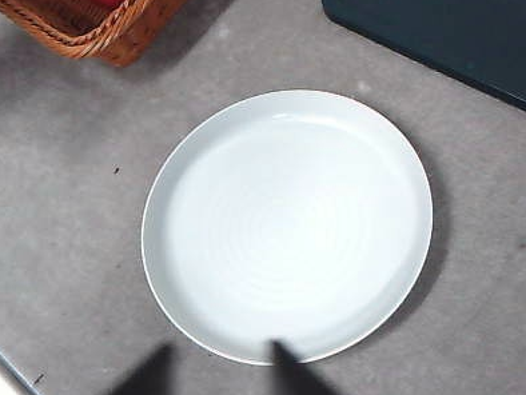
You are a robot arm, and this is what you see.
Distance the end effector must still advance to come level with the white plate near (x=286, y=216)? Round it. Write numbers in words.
Ten inches.
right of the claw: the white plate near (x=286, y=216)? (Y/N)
Y.
